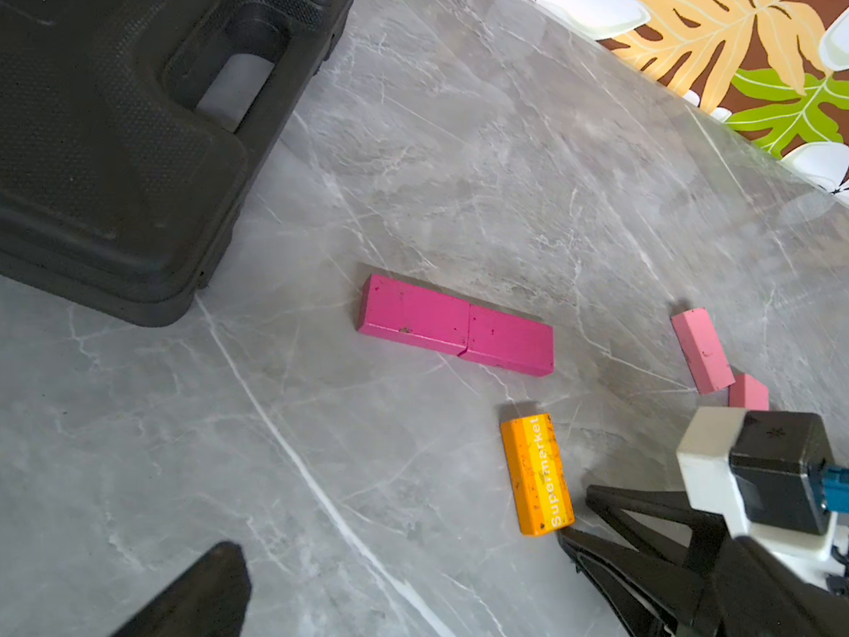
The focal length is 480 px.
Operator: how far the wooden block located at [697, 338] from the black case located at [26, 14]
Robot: 40.8 centimeters.
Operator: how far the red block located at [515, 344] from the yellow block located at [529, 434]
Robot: 4.9 centimeters.
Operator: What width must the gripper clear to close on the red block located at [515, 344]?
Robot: 3.1 centimeters.
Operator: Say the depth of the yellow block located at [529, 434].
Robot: 27.3 centimeters.
